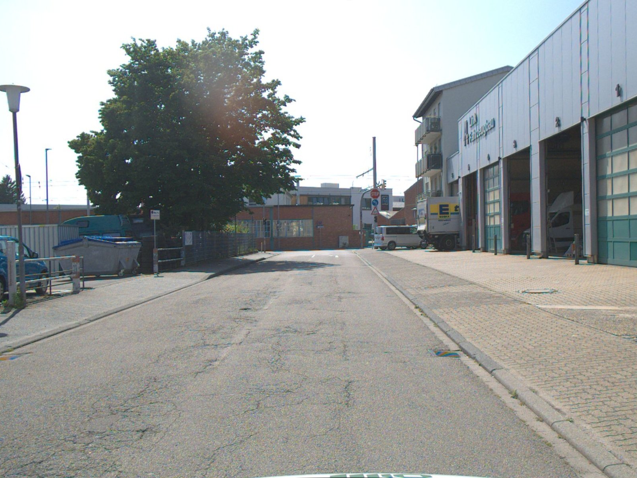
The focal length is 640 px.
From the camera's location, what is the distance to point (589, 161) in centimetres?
2153

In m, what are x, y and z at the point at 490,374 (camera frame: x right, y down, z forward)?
(1.96, 1.47, 7.23)

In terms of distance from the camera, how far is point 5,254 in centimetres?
1398

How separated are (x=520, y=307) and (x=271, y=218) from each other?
2613 inches

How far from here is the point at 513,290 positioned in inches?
594

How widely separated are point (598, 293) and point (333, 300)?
592cm

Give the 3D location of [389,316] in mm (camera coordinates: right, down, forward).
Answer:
(1363, 1423, 12377)

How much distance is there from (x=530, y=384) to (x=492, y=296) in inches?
318

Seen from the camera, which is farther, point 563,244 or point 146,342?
point 563,244

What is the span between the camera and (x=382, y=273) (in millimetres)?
24773

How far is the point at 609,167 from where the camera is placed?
20.6m

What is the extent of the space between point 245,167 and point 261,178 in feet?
3.82

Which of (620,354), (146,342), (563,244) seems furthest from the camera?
(563,244)

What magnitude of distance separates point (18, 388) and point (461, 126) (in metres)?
39.8

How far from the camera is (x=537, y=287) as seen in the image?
1538 centimetres

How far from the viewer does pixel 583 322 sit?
978 cm

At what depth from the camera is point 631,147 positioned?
62.3 ft

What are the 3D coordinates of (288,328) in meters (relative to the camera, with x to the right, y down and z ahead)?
(-0.51, 1.43, 10.78)

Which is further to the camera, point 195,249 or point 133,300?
point 195,249

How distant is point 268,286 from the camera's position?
19135mm

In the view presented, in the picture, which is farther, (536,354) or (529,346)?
(529,346)

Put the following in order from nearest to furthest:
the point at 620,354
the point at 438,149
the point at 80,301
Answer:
1. the point at 620,354
2. the point at 80,301
3. the point at 438,149

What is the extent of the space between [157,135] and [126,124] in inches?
68.6
